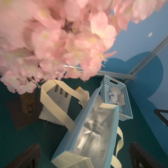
The approach-axis offset between the TCP and the pink fake blossom tree at (47, 41) is 5.9 cm.
The approach-axis offset between the TCP and the delivery bag at (94, 130) is 26.4 cm.
The alignment correction needed for the pink fake blossom tree at (47, 41) in the gripper's frame is 4.4 cm left and 8.7 cm up.
